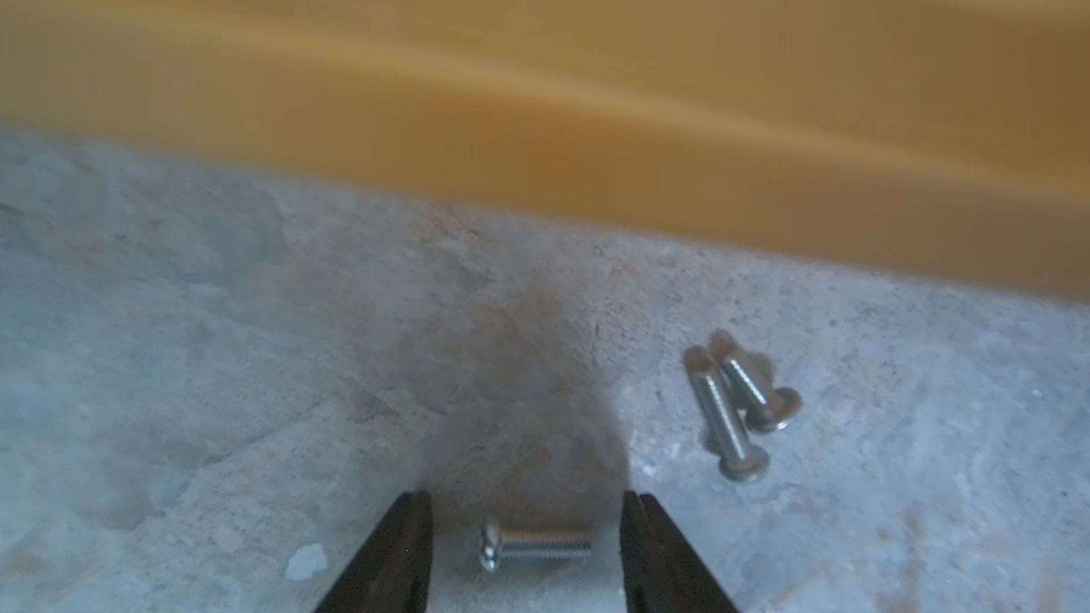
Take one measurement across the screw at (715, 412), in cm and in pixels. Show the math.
Actual span ~ 3.0 cm
Edges: (684, 355), (752, 479)
Apparent span = sqrt((752 - 684)**2 + (479 - 355)**2) = 141 px
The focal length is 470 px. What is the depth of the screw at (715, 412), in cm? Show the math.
Depth = focal length * actual span / apparent span = 470 * 3.0 / 141 = 10.0 cm
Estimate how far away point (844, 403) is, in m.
0.096
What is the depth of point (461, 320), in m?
0.087
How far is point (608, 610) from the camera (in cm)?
9.8
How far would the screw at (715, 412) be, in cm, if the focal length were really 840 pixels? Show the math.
Depth = focal length * actual span / apparent span = 840 * 3.0 / 141 = 17.9 cm
